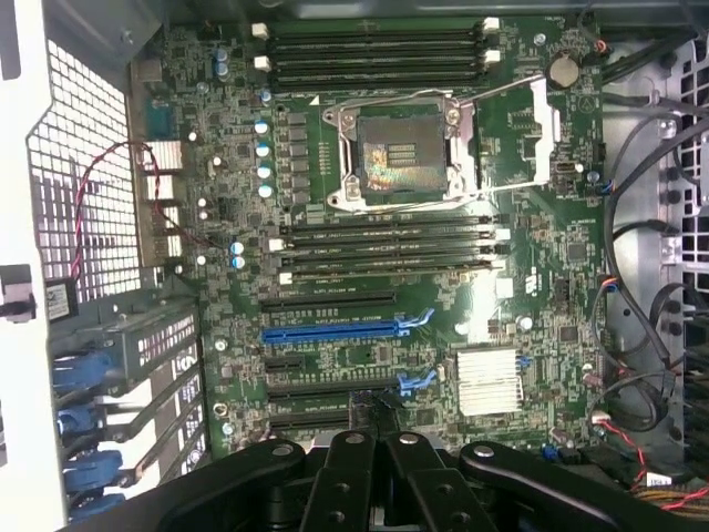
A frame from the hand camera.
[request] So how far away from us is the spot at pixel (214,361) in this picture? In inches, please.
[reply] ~11.6 inches
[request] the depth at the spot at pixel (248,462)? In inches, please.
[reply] ~3.7 inches
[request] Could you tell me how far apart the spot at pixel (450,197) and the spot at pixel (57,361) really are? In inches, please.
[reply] ~9.3 inches
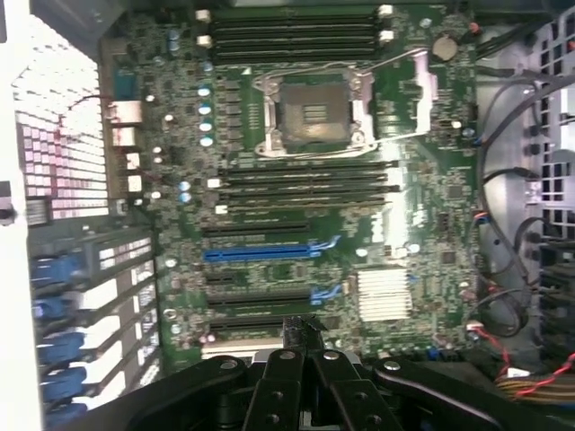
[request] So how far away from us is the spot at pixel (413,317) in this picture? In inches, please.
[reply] ~12.4 inches
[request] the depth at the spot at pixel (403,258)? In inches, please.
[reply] ~12.2 inches
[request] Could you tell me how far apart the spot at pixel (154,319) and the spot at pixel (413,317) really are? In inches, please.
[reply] ~8.9 inches
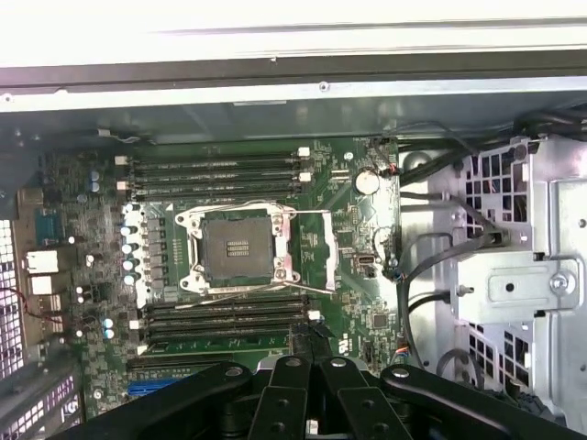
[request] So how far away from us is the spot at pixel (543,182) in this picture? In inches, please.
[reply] ~9.5 inches
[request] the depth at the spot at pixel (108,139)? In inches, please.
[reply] ~10.8 inches
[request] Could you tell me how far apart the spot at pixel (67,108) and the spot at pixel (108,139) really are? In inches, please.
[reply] ~4.9 inches
